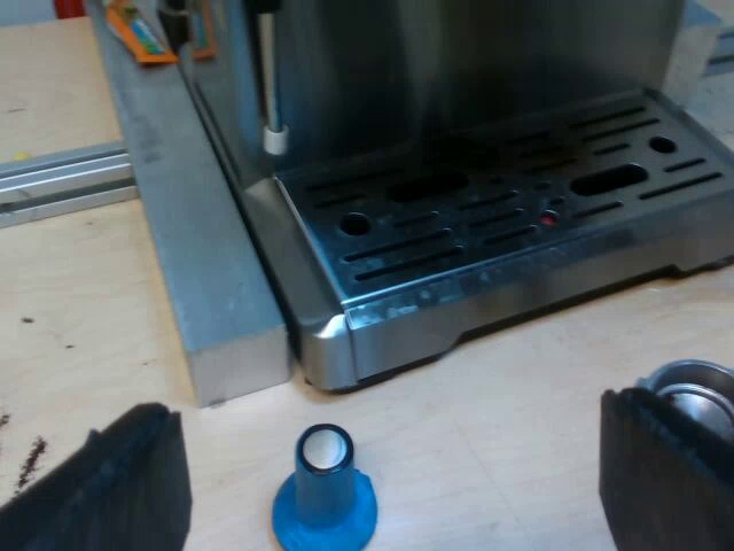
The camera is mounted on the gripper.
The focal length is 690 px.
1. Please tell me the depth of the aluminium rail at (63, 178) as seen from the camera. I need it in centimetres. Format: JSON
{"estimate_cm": 46.3}
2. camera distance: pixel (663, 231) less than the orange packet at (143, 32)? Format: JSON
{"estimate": true}
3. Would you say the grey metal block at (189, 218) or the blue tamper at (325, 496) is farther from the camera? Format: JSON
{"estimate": "grey metal block"}
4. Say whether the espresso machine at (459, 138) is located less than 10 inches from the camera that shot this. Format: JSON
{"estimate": false}
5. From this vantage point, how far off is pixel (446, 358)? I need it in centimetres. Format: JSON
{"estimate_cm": 41.1}
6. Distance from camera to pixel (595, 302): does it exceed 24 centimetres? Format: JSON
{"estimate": true}
